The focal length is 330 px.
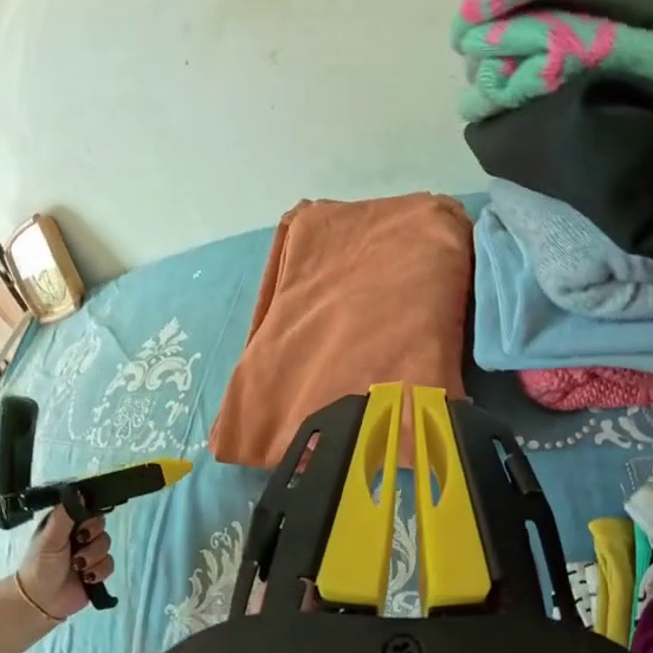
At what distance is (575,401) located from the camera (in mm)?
289

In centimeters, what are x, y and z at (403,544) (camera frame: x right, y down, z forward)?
(7.0, 21.6, 27.5)

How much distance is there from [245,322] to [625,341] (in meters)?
0.59

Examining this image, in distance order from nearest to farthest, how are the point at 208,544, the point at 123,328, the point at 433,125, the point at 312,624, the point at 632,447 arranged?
1. the point at 312,624
2. the point at 632,447
3. the point at 208,544
4. the point at 433,125
5. the point at 123,328

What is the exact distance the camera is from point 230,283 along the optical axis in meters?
0.76

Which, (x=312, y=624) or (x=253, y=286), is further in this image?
(x=253, y=286)

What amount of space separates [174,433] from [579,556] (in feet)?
1.93

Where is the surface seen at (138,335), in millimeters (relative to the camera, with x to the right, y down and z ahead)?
(-475, 4, 791)

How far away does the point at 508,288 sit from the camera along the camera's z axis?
0.29 meters

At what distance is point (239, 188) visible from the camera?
868 mm

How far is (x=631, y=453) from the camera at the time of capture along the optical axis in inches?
9.46

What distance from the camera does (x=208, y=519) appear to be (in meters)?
0.38

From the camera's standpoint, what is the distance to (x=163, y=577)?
340 mm

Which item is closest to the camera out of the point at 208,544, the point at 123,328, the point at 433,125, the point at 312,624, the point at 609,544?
the point at 312,624

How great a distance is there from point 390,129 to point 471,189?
0.23 meters

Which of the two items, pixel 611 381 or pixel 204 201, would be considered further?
pixel 204 201

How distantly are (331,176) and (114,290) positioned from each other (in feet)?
2.77

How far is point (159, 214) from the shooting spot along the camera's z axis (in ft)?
3.18

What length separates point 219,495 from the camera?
400 mm

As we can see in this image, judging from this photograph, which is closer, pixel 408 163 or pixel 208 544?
pixel 208 544

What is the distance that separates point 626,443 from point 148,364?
84.5cm

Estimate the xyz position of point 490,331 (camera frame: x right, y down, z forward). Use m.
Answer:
(0.155, 0.001, 0.292)

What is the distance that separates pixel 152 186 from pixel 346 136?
22.67 inches
